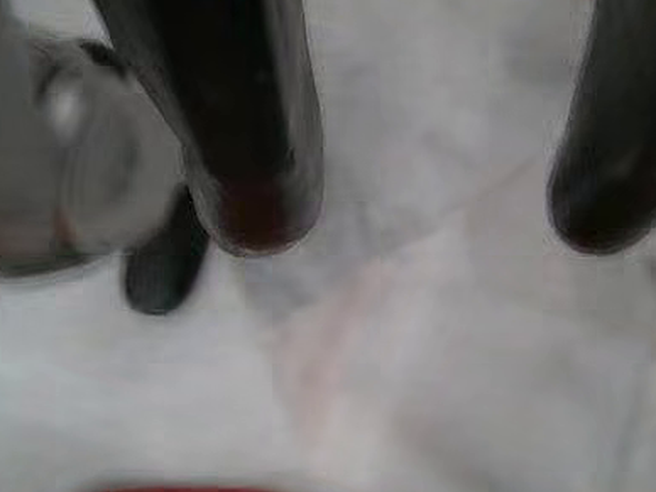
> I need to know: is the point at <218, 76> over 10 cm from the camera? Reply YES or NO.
NO
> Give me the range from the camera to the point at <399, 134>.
61.9 cm
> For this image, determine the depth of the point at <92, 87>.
24.2 cm
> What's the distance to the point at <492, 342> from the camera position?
60.2 cm
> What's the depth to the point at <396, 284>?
60.9 cm
